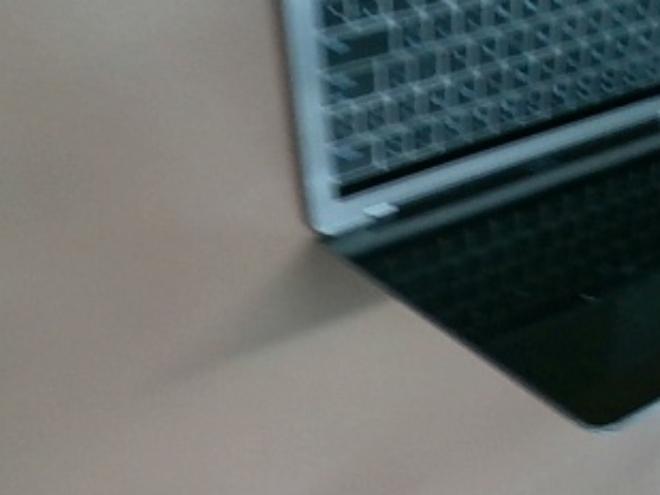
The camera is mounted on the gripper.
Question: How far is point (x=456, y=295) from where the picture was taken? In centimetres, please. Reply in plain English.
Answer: About 37.8 centimeters from the camera.

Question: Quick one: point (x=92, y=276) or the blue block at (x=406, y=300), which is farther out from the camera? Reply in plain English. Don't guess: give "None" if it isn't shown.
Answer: None

